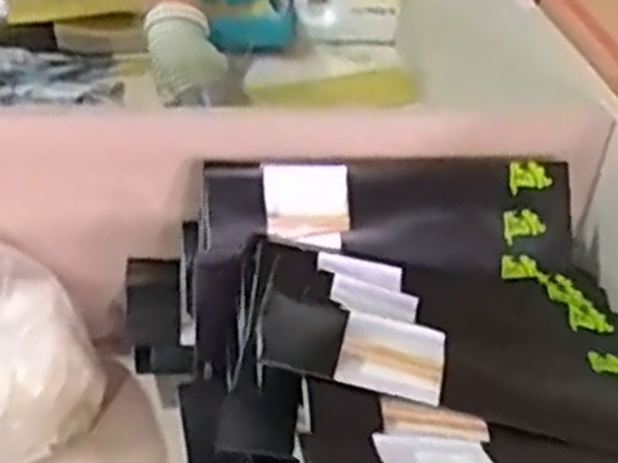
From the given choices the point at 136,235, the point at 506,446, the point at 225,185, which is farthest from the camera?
the point at 136,235

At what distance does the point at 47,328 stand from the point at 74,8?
2.137 ft

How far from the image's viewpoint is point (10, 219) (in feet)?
2.342

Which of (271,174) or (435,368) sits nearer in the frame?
(435,368)

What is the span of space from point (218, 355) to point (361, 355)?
0.461ft

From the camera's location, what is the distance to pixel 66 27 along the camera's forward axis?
3.646ft

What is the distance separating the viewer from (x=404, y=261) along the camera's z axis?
0.648 meters

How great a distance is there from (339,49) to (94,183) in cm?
57.2

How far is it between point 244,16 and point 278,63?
0.251 feet

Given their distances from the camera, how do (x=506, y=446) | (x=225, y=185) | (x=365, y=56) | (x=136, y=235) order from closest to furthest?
1. (x=506, y=446)
2. (x=225, y=185)
3. (x=136, y=235)
4. (x=365, y=56)

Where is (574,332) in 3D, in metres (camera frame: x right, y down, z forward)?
(0.187, 0.071, 0.634)

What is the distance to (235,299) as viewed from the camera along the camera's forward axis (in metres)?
0.631

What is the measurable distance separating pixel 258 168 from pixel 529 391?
0.244 meters

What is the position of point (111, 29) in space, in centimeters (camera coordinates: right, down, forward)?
(-24.0, -24.4, 113.0)

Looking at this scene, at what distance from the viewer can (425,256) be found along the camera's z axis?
65.4cm

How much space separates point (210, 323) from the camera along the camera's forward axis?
63.1 centimetres

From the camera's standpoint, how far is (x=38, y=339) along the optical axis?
0.571m

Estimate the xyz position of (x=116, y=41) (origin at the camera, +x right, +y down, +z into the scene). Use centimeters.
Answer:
(-23.5, -23.0, 113.6)

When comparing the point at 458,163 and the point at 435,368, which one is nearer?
the point at 435,368

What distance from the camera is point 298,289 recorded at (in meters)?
0.609

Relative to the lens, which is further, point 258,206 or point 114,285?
point 114,285

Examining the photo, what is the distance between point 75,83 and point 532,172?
0.571 m

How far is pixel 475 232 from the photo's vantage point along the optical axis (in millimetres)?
670
